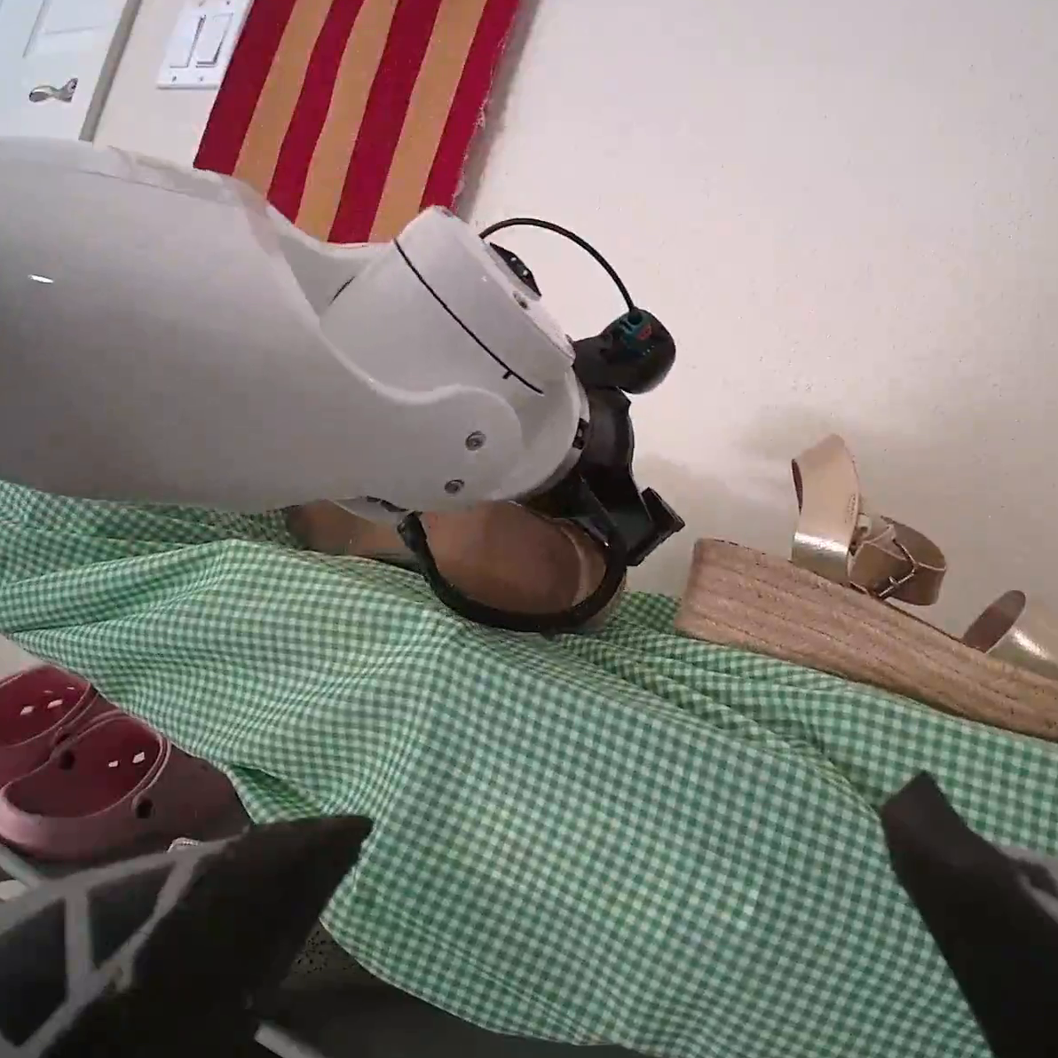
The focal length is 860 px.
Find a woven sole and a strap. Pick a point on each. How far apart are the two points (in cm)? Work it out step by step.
Woven sole: at (746, 596), depth ~ 42.8 cm
Strap: at (856, 548), depth ~ 40.9 cm
Gap in the image plane ~ 5.5 cm
Depth gap = 42.8 - 40.9 = 1.9 cm
Distance = sqrt(gap in the image plane**2 + depth gap**2) = sqrt(5.5**2 + 1.9**2) = 5.8 cm
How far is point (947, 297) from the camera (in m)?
0.635
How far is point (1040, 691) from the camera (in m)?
0.397
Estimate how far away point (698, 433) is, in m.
0.701
